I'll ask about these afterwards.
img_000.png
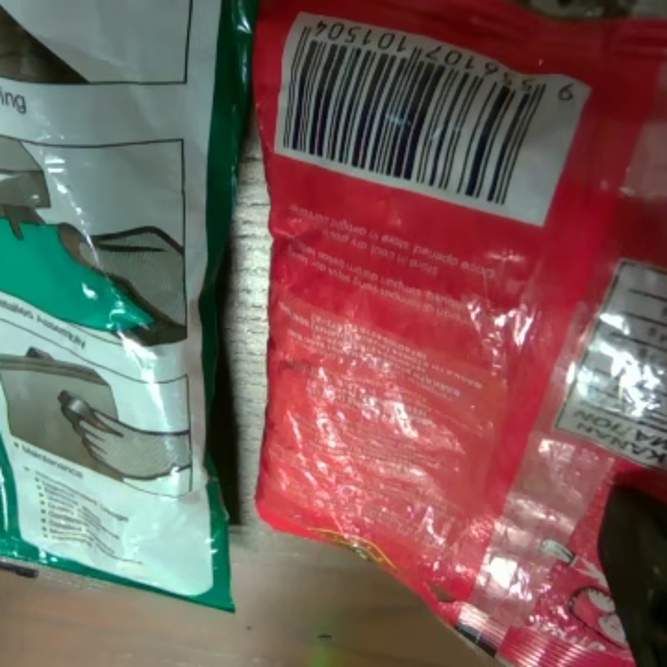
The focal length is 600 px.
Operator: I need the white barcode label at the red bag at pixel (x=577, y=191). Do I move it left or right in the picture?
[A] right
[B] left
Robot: A
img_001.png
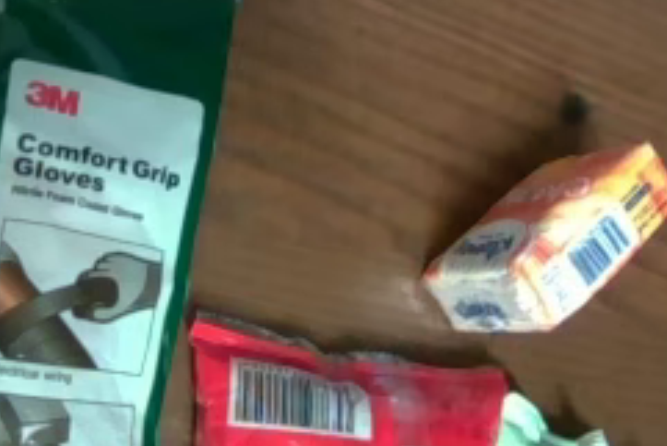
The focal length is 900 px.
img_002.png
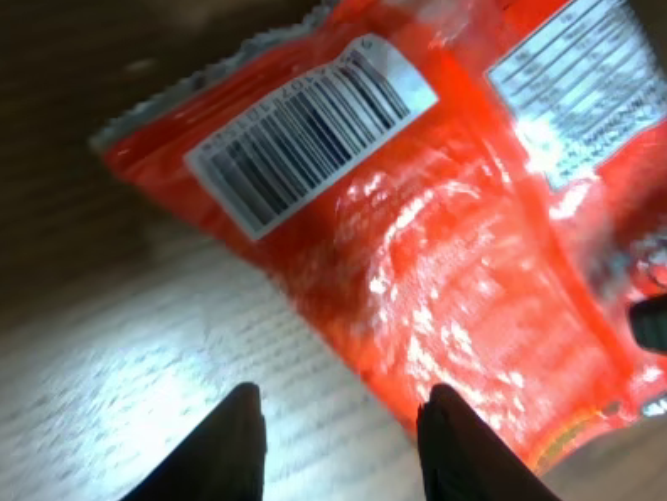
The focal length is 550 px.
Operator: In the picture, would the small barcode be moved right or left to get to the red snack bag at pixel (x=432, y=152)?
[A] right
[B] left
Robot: A
